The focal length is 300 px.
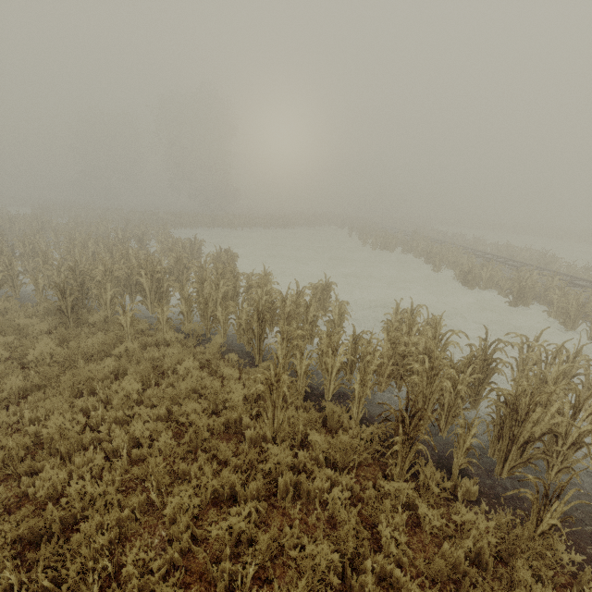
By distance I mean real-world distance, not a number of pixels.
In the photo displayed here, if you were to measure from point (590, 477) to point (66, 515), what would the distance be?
8.52 m

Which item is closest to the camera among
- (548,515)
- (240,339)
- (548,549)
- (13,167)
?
(548,515)

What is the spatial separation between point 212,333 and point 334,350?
4.89 meters

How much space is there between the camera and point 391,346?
23.4 feet

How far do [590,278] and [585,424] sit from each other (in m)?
16.0

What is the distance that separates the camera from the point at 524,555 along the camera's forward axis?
146 inches

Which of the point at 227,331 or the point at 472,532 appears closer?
the point at 472,532

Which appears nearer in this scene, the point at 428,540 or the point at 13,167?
the point at 428,540

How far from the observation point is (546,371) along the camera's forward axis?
623 centimetres

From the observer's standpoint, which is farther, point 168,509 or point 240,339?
point 240,339

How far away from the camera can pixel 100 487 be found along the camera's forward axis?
165 inches

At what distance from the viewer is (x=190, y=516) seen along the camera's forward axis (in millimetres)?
4105

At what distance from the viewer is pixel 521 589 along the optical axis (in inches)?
130

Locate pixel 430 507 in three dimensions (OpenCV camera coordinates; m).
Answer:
(1.98, 3.11, 4.36)

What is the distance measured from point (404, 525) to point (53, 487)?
512cm

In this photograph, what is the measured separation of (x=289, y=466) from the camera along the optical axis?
5.00 metres

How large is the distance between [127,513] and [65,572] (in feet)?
2.68

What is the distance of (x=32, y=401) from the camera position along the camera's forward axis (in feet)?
19.7

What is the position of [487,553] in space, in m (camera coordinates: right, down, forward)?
(2.42, 3.26, 3.75)

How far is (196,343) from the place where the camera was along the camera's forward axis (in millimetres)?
8898

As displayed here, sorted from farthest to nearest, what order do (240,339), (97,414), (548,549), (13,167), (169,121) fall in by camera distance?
(13,167)
(169,121)
(240,339)
(97,414)
(548,549)
